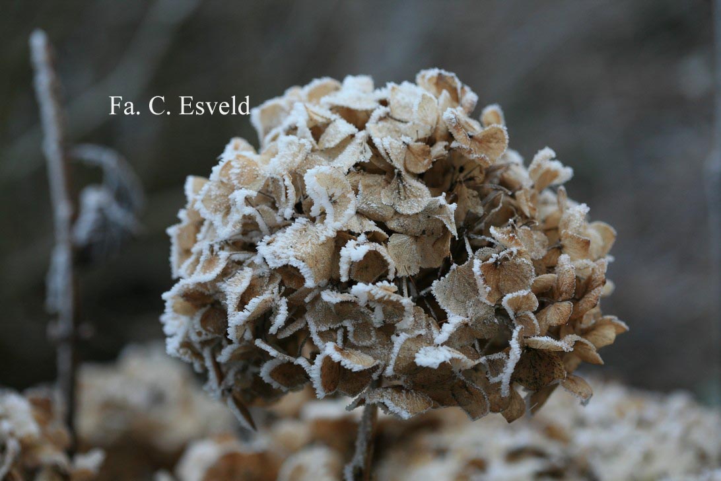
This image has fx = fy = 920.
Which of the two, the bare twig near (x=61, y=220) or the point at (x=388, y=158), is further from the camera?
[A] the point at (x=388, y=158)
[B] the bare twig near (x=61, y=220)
[B] the bare twig near (x=61, y=220)
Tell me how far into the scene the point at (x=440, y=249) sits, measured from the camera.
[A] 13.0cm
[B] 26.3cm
[B] 26.3cm
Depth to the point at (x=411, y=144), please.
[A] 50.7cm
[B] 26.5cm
[B] 26.5cm
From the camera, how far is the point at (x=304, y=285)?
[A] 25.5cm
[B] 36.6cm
[A] 25.5cm
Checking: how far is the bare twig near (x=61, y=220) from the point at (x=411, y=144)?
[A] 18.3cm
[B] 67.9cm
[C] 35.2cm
[A] 18.3cm
